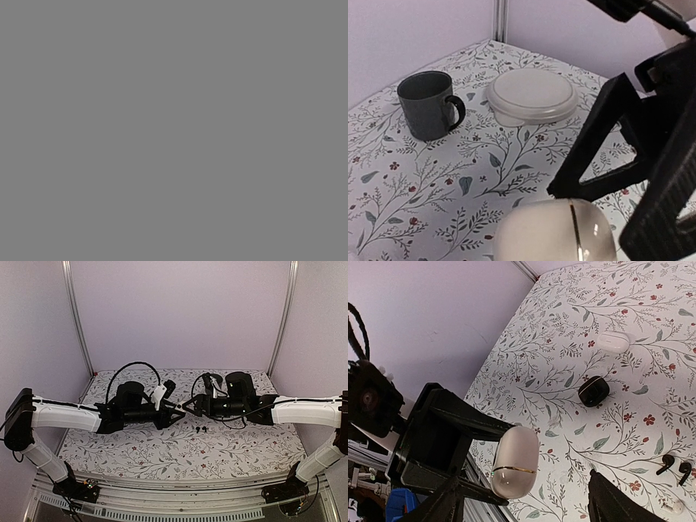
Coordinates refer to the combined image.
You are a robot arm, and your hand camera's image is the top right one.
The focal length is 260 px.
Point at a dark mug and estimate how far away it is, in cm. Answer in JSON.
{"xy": [428, 104], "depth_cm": 33.7}
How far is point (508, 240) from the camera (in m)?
0.082
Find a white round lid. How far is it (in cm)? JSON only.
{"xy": [531, 97], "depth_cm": 47.2}
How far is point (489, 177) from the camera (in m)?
0.360
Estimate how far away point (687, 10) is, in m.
0.101
